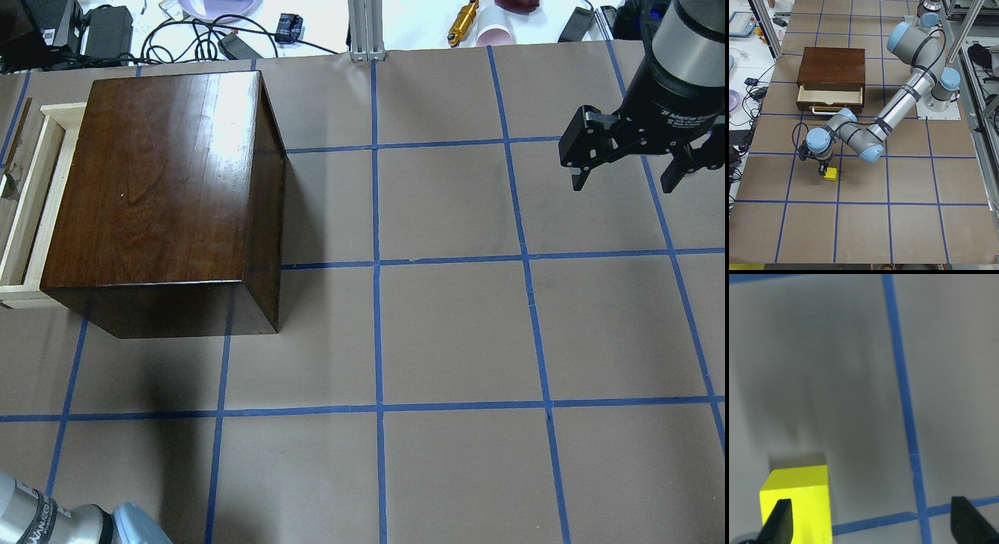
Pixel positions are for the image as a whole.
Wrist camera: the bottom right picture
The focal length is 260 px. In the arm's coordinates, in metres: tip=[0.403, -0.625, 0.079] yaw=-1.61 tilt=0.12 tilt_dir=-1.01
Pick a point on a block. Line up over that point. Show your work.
Block: pixel (797, 496)
Going straight down, the gripper lands at: (854, 468)
Gap right in the picture ≈ -0.048 m
Gap up in the picture ≈ -0.006 m
Picture right, in the arm's axes = (cos(yaw), sin(yaw)) = (cos(-1.61), sin(-1.61)) = (-0.039, -0.999)
Picture up, in the arm's axes = (-sin(yaw), cos(yaw)) = (0.999, -0.039)
Move = gap right × picture right + gap up × picture up = -0.048 × (-0.039, -0.999) + (-0.006) × (0.999, -0.039) = (-0.004, 0.048) m
New position = tip + move = (0.403, -0.625) + (-0.004, 0.048) = (0.399, -0.577) m
Distance to move = √((-0.004)² + 0.048²) = 0.048 m
Lined up before the move (within 0.02 m)? 0.048 ≥ 0.02, so no
